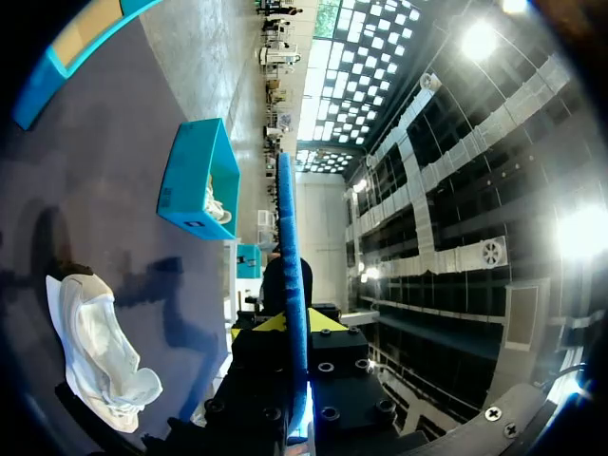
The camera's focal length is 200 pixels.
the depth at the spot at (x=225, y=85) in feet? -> 8.9 ft
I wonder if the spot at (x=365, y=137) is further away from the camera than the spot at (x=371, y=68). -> yes
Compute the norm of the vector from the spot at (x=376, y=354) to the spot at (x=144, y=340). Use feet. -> 28.0 ft
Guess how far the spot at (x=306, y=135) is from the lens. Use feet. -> 27.2 ft
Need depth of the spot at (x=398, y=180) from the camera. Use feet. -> 22.0 ft
